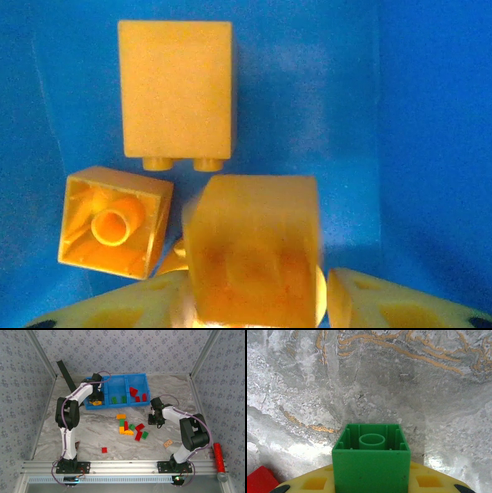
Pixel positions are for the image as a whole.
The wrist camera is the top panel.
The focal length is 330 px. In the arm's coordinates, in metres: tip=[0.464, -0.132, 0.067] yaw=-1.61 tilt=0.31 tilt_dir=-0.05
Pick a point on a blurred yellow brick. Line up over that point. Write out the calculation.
Blurred yellow brick: pixel (252, 252)
Where the gripper would land: (259, 287)
Gap right in the picture ≈ -0.002 m
Gap up in the picture ≈ 0.016 m
Picture right, in the arm's axes = (cos(yaw), sin(yaw)) = (cos(-1.61), sin(-1.61)) = (-0.039, -0.999)
Picture up, in the arm's axes = (-sin(yaw), cos(yaw)) = (0.999, -0.039)
Move = gap right × picture right + gap up × picture up = -0.002 × (-0.039, -0.999) + 0.016 × (0.999, -0.039) = (0.016, 0.001) m
Goal = tip + move = (0.464, -0.132) + (0.016, 0.001) = (0.480, -0.131) m
Distance to move = √(0.016² + 0.001²) = 0.016 m
Lined up already (within 0.02 m)? 0.016 < 0.02, so yes
